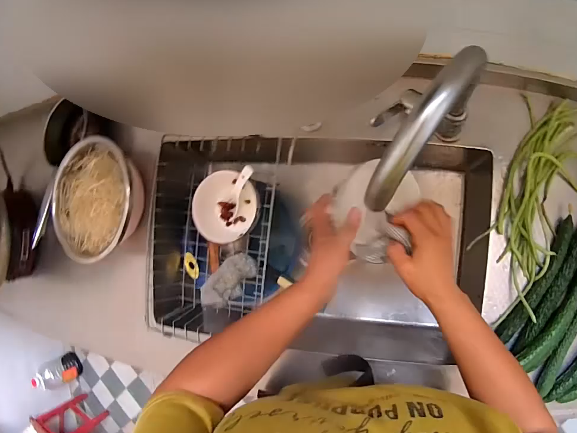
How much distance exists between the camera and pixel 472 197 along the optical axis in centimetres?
68.8

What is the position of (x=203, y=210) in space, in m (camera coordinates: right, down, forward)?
(-0.161, -0.012, 0.678)

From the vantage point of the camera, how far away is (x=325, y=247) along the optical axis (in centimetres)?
48.5

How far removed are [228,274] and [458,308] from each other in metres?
0.444

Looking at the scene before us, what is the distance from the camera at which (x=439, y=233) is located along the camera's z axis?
0.434 m

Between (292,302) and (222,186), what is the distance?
31.5cm

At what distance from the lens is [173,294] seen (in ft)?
2.556

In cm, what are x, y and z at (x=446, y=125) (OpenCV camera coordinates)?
(23.1, -14.0, 50.1)

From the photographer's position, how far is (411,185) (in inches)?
20.89

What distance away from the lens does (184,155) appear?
67.9 centimetres

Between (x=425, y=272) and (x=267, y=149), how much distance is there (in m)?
0.338

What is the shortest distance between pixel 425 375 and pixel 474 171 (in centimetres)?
42.9

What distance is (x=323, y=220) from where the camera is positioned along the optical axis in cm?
50.4

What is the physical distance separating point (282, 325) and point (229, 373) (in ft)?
0.288

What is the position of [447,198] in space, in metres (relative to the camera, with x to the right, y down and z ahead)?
(0.324, -0.041, 0.701)

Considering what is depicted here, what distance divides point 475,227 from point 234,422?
0.611 metres

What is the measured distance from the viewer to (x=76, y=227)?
645 mm

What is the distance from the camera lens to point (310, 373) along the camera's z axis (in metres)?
0.600
